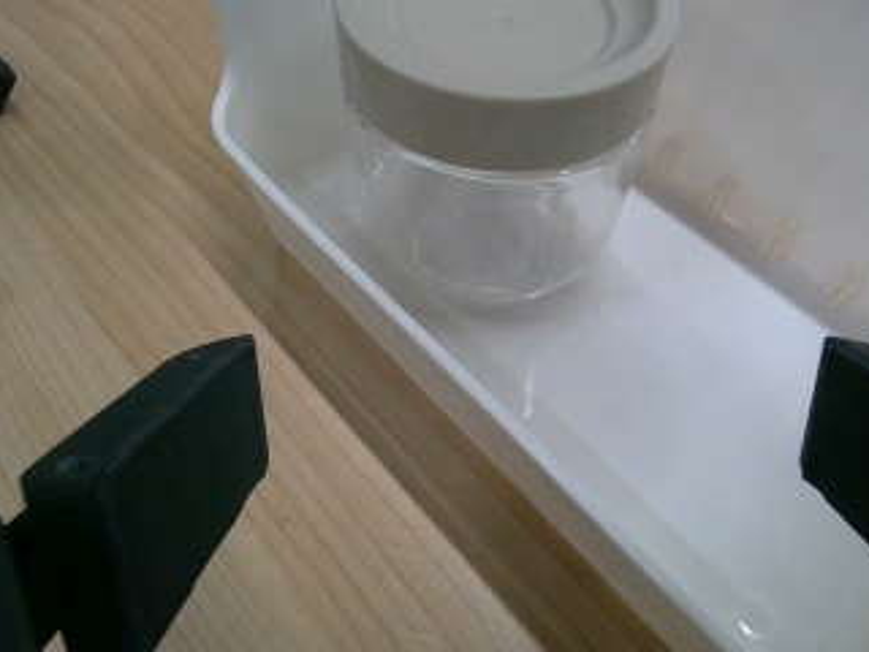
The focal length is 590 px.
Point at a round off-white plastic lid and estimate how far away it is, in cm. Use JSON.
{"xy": [503, 85], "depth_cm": 11.6}
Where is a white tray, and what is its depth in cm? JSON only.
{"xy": [829, 175], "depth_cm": 18.0}
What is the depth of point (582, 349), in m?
0.187
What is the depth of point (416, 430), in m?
0.173
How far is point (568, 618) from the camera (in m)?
0.147
